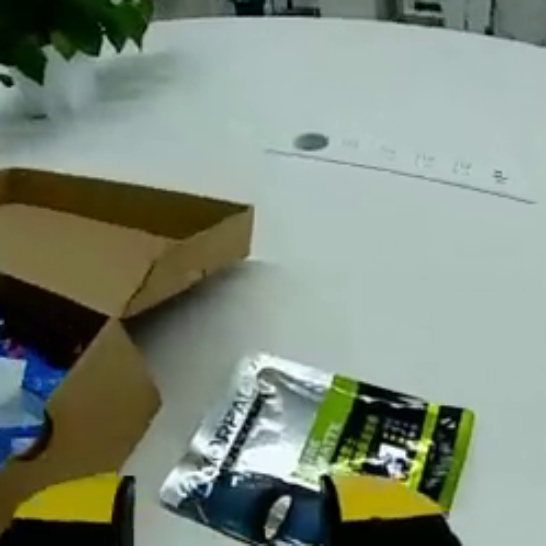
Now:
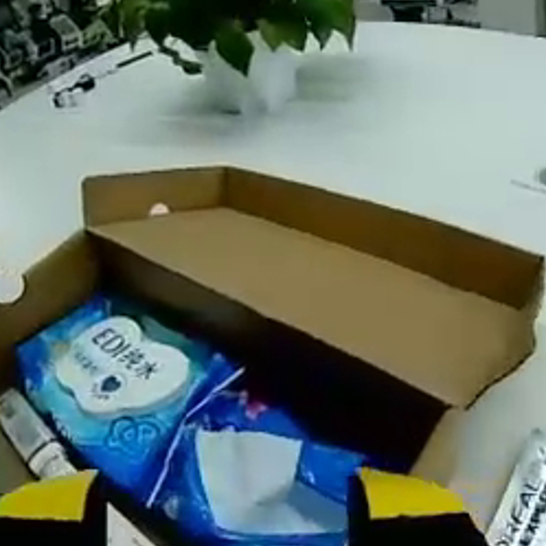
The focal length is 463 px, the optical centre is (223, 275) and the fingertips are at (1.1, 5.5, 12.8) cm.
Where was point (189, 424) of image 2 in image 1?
out of view
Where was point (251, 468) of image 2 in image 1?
out of view
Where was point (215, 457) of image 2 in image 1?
out of view
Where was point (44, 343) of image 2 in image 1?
out of view
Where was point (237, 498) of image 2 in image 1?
out of view
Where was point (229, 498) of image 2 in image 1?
out of view
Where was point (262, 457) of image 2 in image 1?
[2, 375]
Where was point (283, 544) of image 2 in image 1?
[15, 435]
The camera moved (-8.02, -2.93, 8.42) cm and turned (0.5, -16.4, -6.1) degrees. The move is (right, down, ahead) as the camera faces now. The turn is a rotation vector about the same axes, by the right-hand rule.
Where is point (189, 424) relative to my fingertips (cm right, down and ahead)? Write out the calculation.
In image 1: out of view, so can't triangulate
Depth by eye ≈ 23.8 cm
Right of the camera ≈ -1.8 cm
Down from the camera ≈ 8.0 cm
Offset = (right, down, depth) - fingertips = (-1.8, 8.0, 23.8) - (1.1, 5.5, 12.8) = (-2.9, 2.5, 11.0) cm
If I closed now, would that point be between the fingertips? no
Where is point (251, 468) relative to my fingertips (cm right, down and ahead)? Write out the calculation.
In image 1: out of view, so can't triangulate
Depth by eye ≈ 19.2 cm
Right of the camera ≈ 1.2 cm
Down from the camera ≈ 8.5 cm
Offset = (right, down, depth) - fingertips = (1.2, 8.5, 19.2) - (1.1, 5.5, 12.8) = (0.1, 3.0, 6.4) cm
If I closed now, would that point be between the fingertips? no
